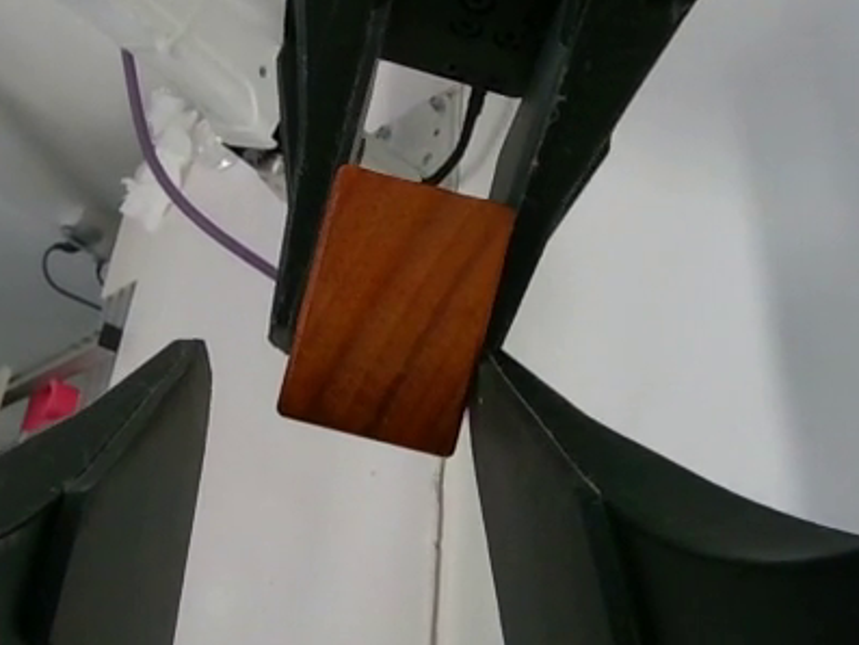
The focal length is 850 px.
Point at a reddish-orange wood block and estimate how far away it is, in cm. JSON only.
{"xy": [410, 254], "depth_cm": 13.9}
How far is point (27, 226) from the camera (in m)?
1.423
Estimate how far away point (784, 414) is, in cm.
38.7
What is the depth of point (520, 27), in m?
0.185
